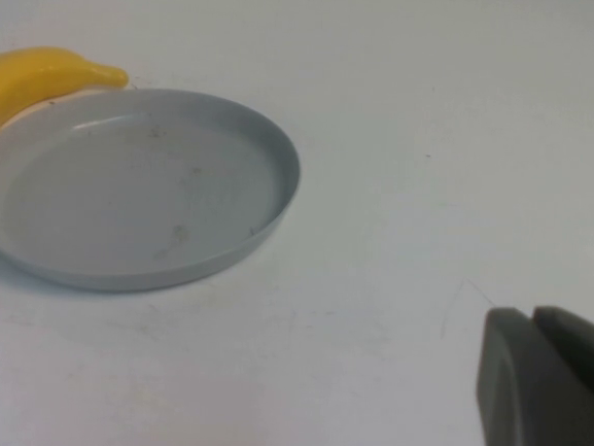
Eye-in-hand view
the point at (x=349, y=48) camera depth = 537 mm
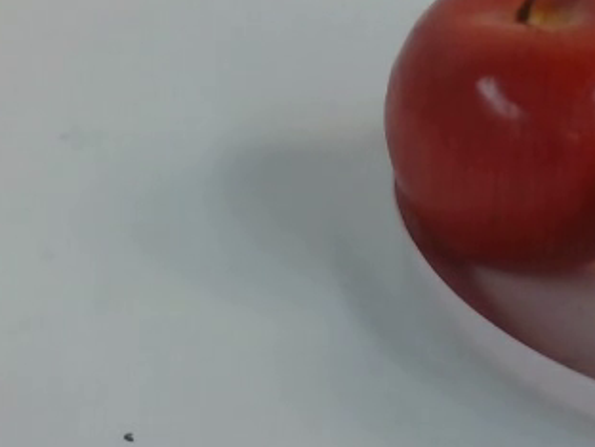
the point at (x=590, y=102) camera depth = 287 mm
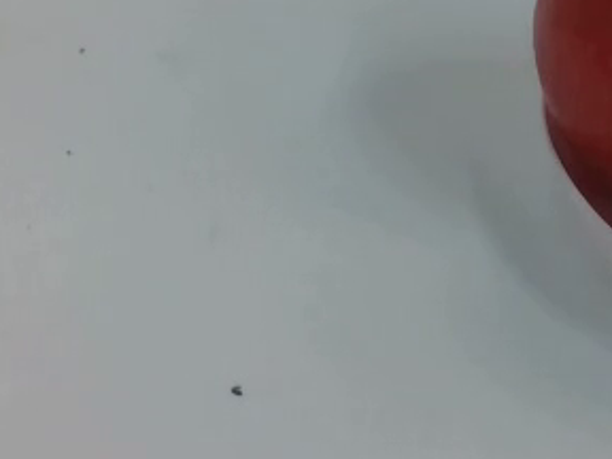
the point at (x=455, y=175) camera depth = 350 mm
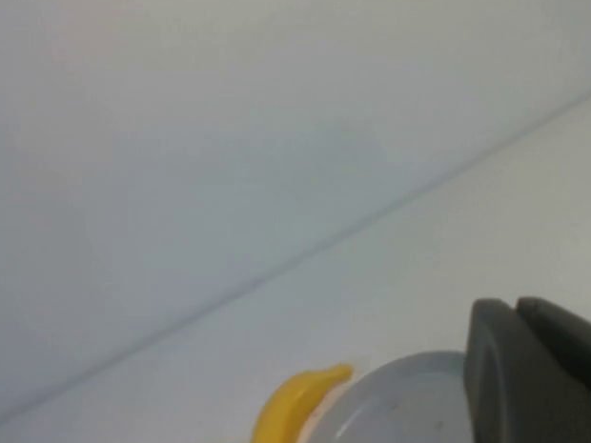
the point at (x=393, y=357) camera depth = 523 mm
